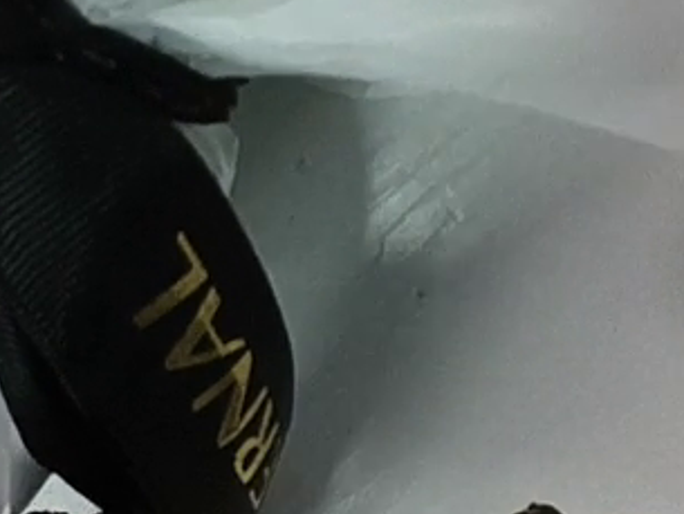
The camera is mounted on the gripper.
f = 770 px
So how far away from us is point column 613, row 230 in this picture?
around 4.6 inches
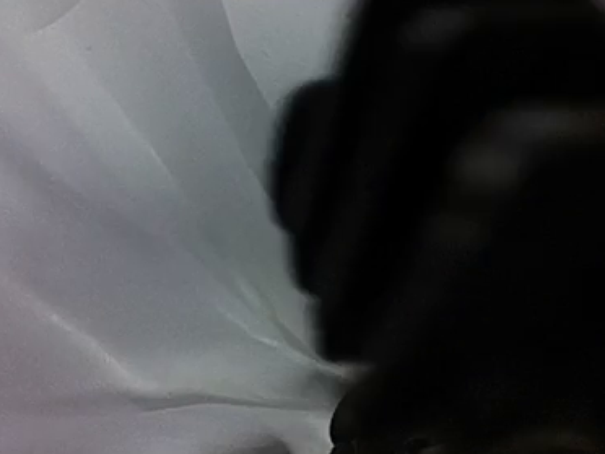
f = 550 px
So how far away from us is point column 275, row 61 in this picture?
around 8.8 inches
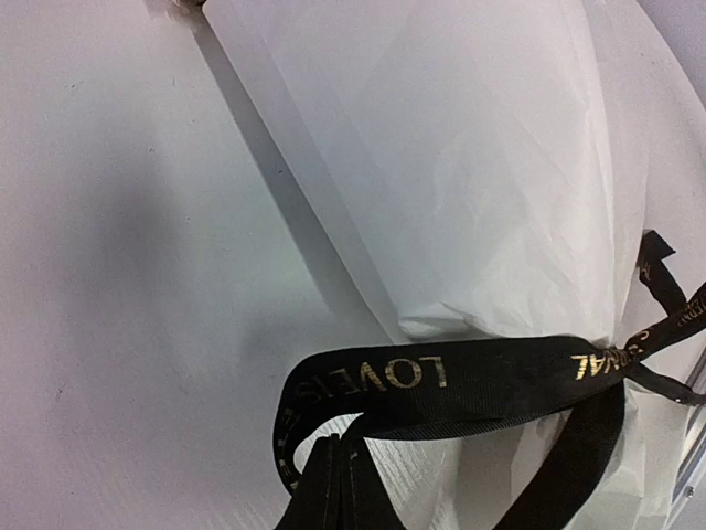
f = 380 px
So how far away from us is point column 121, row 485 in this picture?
around 4.8 inches
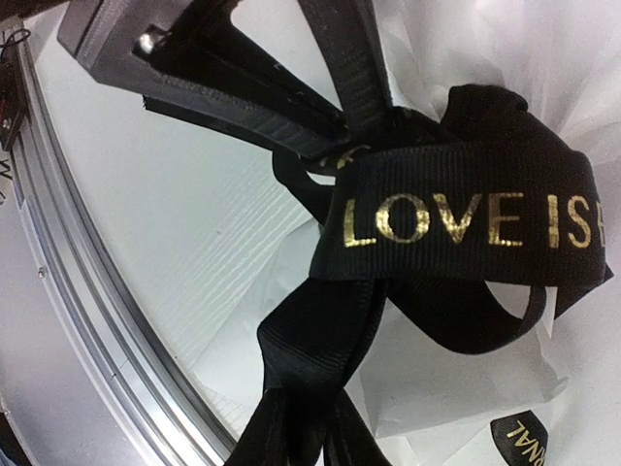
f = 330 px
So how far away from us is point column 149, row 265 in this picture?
around 8.2 inches
